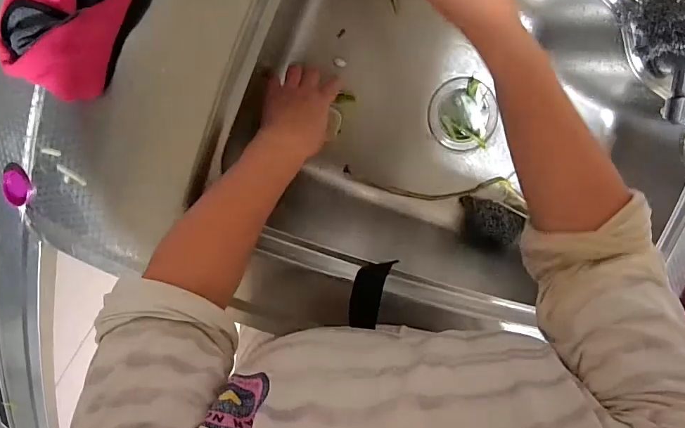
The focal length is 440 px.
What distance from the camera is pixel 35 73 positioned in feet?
1.016

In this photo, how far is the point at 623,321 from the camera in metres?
0.232

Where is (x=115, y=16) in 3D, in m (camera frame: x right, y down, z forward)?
(-0.208, -0.171, 0.323)

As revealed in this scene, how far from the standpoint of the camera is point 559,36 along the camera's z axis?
530mm

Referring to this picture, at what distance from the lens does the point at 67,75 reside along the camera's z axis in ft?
1.069

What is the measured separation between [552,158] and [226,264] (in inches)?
10.42

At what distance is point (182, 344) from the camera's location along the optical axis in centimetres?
27.1

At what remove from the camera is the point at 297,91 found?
46.3cm

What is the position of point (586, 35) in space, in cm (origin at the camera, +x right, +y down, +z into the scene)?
(35.3, -24.9, 51.5)

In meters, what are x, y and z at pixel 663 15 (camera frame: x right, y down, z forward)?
(0.346, -0.202, 0.333)

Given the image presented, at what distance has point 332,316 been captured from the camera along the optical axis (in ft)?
1.551

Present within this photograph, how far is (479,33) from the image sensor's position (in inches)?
10.56

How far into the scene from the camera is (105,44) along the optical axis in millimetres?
330
